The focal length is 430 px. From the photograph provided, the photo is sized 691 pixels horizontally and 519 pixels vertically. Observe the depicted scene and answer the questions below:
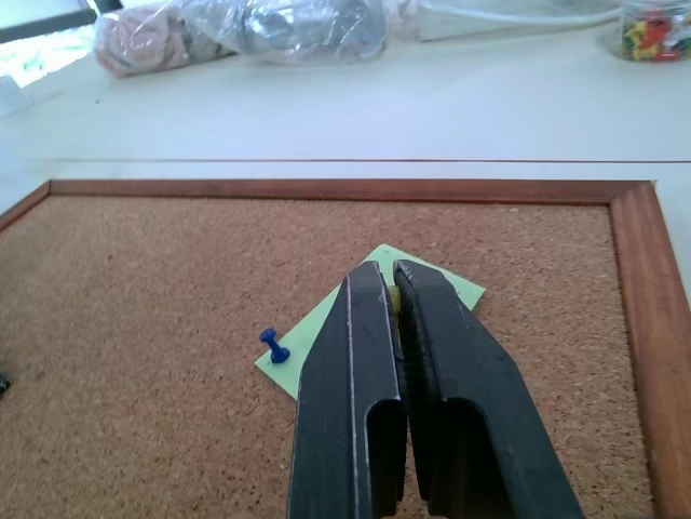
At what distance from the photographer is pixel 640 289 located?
0.15 metres

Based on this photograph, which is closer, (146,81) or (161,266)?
(161,266)

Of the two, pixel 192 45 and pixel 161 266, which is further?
pixel 192 45

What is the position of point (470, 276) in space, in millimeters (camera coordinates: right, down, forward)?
(52, 7, 172)

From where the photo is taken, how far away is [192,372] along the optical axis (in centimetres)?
16.5

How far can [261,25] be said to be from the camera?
0.45 m

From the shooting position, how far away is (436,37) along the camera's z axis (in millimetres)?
406

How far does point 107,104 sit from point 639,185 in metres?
0.53

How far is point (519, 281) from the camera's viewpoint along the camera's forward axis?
0.16 m

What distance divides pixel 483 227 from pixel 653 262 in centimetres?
6.5

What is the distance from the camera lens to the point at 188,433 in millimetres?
145

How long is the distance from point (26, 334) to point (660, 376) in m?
0.26

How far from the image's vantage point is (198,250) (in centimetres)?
22.5

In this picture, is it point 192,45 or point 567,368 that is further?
point 192,45

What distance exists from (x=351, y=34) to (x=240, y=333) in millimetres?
360

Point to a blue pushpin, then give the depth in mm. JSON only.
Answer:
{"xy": [275, 347], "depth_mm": 157}

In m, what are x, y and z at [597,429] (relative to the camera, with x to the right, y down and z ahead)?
(0.073, 0.049, 0.119)

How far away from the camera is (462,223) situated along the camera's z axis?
0.20 m
